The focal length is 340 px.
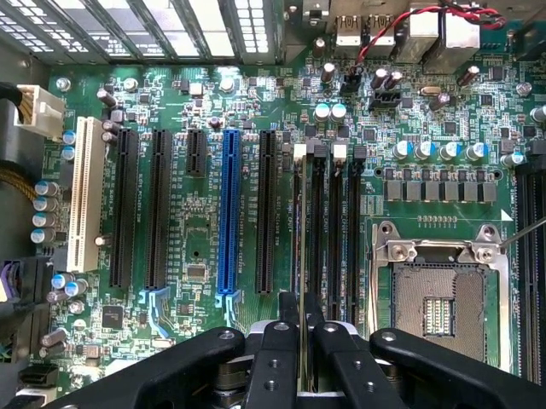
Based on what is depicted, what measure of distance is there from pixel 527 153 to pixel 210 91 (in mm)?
186

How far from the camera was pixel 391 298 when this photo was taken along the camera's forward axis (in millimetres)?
185

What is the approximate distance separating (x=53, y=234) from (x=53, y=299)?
3.8 centimetres

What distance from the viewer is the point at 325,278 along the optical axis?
0.612 ft

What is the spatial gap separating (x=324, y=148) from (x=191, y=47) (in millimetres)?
93

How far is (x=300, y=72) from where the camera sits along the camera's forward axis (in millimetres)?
198

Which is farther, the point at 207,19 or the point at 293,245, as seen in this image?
the point at 293,245

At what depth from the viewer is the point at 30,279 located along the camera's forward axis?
178mm

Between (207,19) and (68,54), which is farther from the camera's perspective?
(68,54)

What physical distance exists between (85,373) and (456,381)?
7.69 inches

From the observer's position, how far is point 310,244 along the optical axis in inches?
7.40

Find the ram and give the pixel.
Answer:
(300, 256)

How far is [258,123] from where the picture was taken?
0.647 ft

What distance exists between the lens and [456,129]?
0.628 ft

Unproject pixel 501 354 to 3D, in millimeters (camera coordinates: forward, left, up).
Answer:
(181, -125, -79)

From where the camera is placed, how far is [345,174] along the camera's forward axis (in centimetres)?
19.0

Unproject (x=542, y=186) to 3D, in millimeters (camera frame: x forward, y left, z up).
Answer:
(183, -149, 12)

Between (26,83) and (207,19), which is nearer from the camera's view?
(207,19)

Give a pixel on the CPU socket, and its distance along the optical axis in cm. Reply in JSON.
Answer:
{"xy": [440, 290], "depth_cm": 18.4}
